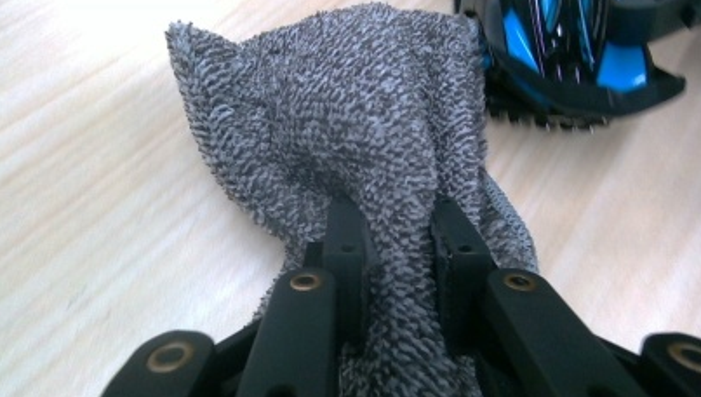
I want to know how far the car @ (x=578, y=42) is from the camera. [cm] Roughly 13.2 cm from the viewpoint.
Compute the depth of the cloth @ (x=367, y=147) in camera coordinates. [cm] It's roughly 8.3 cm from the lens.
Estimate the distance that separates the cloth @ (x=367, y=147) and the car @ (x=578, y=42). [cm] Somewhere around 10.2 cm.
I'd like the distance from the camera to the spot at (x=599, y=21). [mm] It's about 134 mm away.
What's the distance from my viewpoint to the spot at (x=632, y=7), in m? Approximately 0.121 m.
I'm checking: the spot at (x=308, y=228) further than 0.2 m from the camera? no
